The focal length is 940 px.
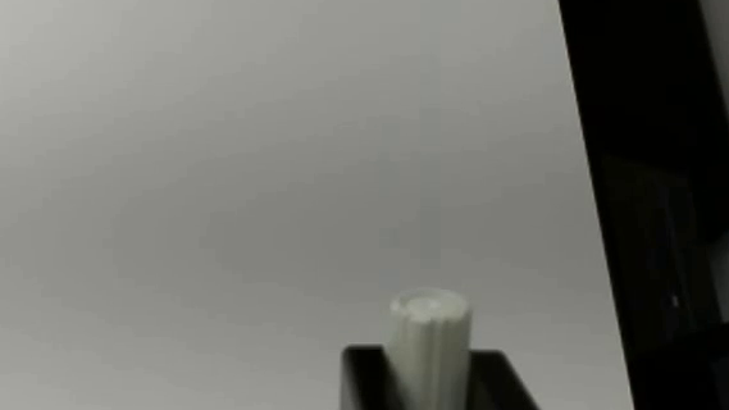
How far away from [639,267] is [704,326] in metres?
0.071

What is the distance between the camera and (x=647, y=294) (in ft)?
2.627

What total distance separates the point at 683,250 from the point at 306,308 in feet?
1.460

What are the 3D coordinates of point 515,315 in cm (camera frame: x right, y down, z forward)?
(9.1, 6.9, 58.4)

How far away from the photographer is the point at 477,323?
0.566 metres

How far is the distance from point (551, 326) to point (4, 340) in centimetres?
33.0

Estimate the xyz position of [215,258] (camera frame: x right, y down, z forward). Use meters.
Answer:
(-0.081, 0.029, 0.506)

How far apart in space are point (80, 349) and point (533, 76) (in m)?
0.411

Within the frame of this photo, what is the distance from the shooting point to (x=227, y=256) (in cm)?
51.1

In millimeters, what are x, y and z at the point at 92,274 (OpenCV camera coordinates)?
(-138, 35, 466)

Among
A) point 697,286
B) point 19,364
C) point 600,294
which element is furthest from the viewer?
point 697,286

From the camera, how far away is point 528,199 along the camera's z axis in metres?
0.643

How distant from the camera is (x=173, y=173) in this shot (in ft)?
1.718

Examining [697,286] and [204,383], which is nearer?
[204,383]

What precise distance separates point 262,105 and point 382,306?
0.477 feet

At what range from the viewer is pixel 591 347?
1.964 feet

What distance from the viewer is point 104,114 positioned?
1.716 ft

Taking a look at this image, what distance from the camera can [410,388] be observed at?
163 millimetres

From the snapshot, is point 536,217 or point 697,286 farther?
point 697,286

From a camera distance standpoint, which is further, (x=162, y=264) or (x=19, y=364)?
(x=162, y=264)

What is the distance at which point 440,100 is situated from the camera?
65.7 cm

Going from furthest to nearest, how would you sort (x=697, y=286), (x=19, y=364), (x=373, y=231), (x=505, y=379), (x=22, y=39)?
1. (x=697, y=286)
2. (x=373, y=231)
3. (x=22, y=39)
4. (x=19, y=364)
5. (x=505, y=379)

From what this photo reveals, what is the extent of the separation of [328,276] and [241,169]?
3.17 inches
